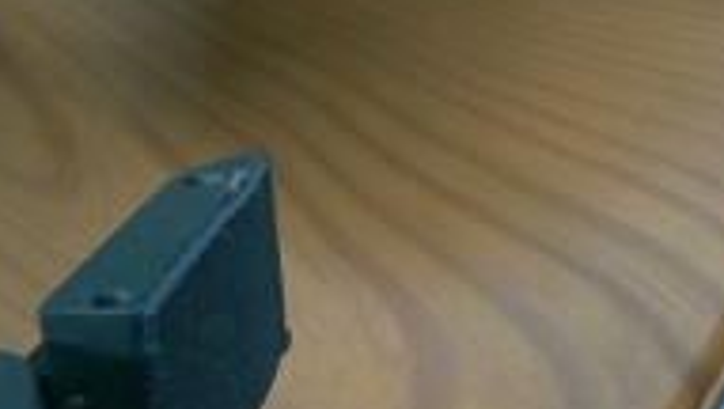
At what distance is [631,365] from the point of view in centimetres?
14.3

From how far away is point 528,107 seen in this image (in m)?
0.180

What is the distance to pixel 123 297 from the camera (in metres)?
0.076

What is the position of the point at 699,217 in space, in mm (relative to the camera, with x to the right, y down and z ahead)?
(65, 3, 151)

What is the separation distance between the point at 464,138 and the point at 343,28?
0.172ft

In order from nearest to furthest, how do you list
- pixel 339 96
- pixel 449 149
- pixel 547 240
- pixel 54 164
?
pixel 547 240 → pixel 449 149 → pixel 339 96 → pixel 54 164

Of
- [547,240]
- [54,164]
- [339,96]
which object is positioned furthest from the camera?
[54,164]

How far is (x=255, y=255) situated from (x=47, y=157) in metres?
0.153

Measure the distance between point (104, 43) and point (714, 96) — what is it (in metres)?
0.171

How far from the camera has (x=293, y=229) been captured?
0.619ft

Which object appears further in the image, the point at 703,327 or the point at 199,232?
the point at 703,327

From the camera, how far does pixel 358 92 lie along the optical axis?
20.3 centimetres

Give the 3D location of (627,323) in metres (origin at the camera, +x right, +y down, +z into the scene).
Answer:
(0.049, 0.022, 0.147)

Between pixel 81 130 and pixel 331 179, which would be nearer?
pixel 331 179

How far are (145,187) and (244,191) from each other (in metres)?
0.124

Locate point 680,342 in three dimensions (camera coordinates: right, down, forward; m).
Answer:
(0.057, 0.025, 0.141)

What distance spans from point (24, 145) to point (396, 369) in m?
0.133

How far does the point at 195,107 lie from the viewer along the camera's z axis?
0.221m

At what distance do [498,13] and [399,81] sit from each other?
0.029m

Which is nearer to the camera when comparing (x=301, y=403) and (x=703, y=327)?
(x=703, y=327)

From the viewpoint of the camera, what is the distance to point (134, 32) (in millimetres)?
248

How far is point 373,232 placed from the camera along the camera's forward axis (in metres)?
0.180

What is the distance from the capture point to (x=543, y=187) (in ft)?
0.553
